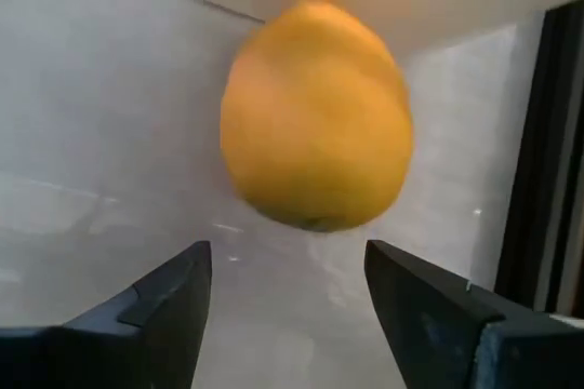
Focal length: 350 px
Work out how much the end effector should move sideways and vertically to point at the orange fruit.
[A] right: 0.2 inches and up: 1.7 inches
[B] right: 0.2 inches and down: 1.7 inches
[A] right: 0.2 inches and up: 1.7 inches
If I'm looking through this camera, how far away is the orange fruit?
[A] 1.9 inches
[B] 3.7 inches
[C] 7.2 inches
[B] 3.7 inches
